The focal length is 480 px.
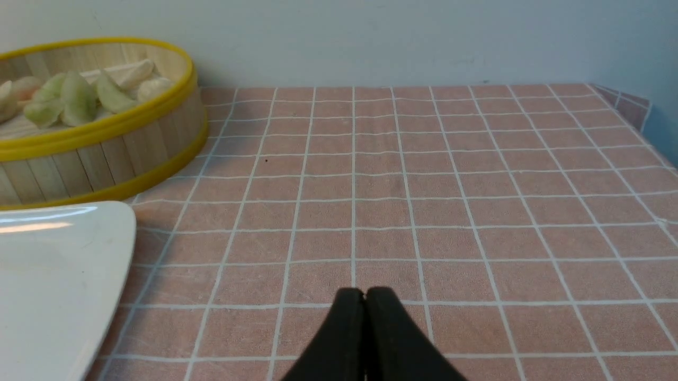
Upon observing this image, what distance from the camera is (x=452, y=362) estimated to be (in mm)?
280

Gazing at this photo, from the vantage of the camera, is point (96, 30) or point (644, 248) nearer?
point (644, 248)

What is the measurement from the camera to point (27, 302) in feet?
1.057

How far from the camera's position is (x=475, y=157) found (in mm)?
457

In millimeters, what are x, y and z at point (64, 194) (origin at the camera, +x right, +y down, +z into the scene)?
(-231, -3, 392)

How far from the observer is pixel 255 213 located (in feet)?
1.315

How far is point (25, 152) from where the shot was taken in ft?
1.199

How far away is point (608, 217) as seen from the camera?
378mm

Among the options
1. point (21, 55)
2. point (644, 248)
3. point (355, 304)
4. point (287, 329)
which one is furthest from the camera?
point (21, 55)

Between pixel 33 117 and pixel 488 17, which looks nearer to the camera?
pixel 33 117

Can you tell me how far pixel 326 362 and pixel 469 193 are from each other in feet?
1.140

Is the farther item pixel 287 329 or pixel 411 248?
pixel 411 248

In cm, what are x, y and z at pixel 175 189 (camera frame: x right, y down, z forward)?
(-15.6, -0.9, 43.3)

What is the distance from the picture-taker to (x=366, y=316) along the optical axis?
99 mm

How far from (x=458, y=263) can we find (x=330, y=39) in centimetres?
33.8

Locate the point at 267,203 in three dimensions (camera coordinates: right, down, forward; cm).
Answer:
(-7.0, 0.4, 41.1)

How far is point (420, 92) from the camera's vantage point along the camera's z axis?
1.906 ft

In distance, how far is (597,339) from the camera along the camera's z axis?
0.288 metres

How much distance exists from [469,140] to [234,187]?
235 mm

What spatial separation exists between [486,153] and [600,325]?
0.679 ft

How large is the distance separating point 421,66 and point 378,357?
53.5 cm

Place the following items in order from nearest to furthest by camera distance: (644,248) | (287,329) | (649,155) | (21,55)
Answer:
(287,329), (644,248), (649,155), (21,55)

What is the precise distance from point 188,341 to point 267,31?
1.277 ft
